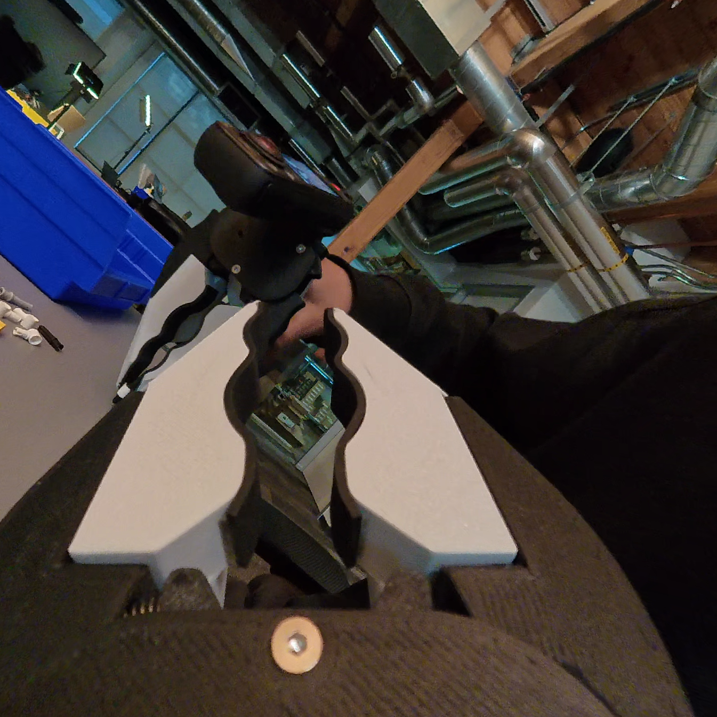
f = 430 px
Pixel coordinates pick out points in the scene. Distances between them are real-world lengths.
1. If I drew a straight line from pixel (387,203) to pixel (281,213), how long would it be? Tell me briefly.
Just about 297.3 centimeters.
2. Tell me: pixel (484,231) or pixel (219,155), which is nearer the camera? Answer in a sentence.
Pixel (219,155) is nearer the lens.
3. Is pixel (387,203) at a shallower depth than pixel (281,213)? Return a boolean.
False
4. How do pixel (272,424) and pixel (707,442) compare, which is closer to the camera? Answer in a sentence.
Pixel (707,442) is closer to the camera.
